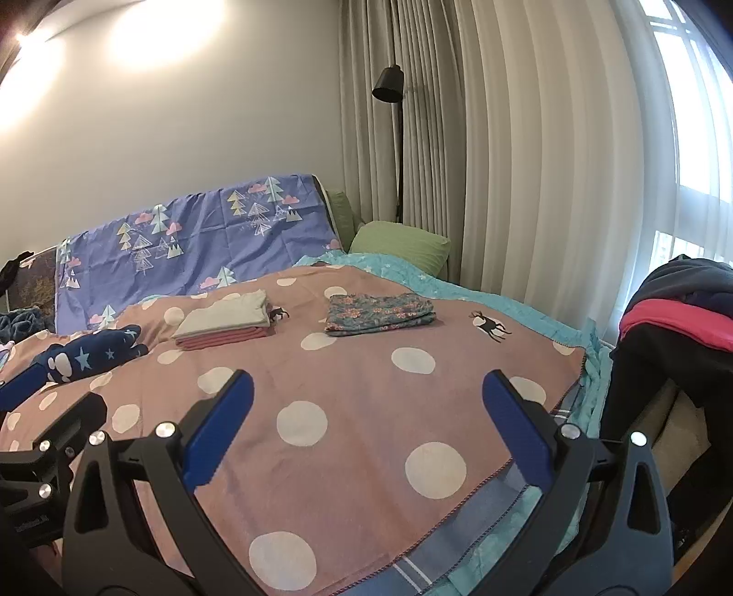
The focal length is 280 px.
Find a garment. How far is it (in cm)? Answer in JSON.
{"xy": [355, 313], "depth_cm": 58.6}
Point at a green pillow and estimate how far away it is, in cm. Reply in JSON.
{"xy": [423, 249], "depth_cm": 101.9}
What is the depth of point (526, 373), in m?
0.389
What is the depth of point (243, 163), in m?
1.318
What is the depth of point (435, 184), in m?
1.092
